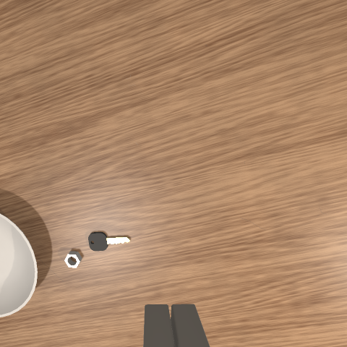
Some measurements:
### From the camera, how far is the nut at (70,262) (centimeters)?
36.2cm.

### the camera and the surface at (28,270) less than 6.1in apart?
No.

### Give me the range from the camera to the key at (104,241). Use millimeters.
355mm.

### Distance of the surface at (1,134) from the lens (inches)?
13.4in.

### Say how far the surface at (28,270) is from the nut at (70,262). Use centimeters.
5.1cm.

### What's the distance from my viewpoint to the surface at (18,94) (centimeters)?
32.9cm.

